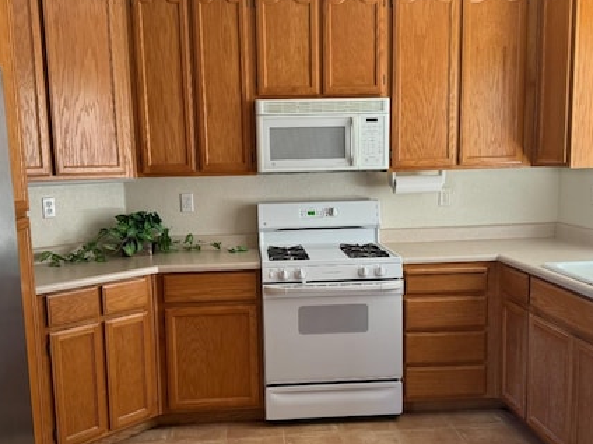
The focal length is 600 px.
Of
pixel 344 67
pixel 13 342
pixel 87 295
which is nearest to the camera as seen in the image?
pixel 13 342

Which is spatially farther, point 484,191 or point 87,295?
point 484,191

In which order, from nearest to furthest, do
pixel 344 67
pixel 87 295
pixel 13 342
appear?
pixel 13 342 < pixel 87 295 < pixel 344 67

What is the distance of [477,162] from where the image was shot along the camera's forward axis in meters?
3.43

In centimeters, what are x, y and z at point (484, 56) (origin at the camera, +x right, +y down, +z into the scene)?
(105, -92, 338)

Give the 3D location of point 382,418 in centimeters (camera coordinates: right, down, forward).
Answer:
(47, 108, 323)

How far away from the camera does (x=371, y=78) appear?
3.35m

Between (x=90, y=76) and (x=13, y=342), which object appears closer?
(x=13, y=342)

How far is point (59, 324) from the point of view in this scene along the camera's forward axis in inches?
106

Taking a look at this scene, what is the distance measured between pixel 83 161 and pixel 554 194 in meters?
2.82

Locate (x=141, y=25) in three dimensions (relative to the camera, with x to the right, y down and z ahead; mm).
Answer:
(-813, -1032, 3205)

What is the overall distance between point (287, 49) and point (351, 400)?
1924 mm

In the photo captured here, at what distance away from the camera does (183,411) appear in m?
3.16

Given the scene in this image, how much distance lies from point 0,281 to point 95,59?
1683 mm

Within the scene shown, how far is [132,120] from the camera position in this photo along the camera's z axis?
3.24m

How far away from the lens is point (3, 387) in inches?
67.4

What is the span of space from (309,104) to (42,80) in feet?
4.37

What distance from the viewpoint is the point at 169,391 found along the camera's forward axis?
313cm

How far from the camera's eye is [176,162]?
10.8 feet

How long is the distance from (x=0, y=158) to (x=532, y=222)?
312 centimetres

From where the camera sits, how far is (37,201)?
3.24 m

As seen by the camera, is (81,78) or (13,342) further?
(81,78)

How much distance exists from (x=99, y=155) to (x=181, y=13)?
871 mm
